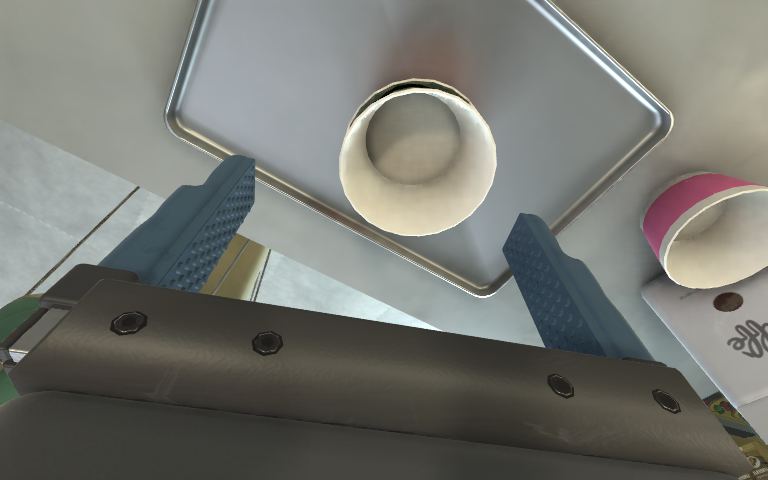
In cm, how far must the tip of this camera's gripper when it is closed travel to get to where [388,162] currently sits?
10.4

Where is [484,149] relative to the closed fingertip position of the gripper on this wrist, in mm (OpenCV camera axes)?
(54, -37, 52)

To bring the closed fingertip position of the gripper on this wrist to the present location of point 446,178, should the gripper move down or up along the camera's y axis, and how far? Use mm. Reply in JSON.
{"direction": "up", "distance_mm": 28}

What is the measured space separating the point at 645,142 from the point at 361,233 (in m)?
0.220

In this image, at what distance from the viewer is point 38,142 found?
4.688 feet

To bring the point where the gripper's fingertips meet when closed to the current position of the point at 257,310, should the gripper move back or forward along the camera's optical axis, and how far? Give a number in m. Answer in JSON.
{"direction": "back", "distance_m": 0.089}

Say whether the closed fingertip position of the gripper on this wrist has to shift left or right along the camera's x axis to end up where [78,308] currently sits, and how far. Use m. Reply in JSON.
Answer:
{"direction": "left", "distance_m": 0.048}

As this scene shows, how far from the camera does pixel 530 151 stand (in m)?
0.273

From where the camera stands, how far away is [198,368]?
0.052 meters

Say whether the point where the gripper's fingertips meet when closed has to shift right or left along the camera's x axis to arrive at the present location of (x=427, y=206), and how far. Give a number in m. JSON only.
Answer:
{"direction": "right", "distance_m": 0.027}

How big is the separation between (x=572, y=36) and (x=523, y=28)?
0.031 metres

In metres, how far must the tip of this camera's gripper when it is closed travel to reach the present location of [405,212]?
0.086

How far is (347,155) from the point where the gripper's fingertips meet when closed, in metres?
0.067

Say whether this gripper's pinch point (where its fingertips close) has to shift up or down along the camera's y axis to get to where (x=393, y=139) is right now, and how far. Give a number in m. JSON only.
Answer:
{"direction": "up", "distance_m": 0.052}

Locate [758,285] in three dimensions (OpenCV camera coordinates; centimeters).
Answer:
(28.4, 3.4, 27.8)

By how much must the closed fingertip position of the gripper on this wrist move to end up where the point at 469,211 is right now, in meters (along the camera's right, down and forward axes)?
(0.048, -0.003, 0.064)

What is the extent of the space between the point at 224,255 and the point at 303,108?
98.0cm

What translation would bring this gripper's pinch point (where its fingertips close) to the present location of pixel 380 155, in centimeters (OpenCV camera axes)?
(-0.4, -4.3, 9.4)

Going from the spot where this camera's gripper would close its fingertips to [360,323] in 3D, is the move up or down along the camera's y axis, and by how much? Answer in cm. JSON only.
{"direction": "down", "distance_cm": 2.8}

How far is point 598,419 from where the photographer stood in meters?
0.060
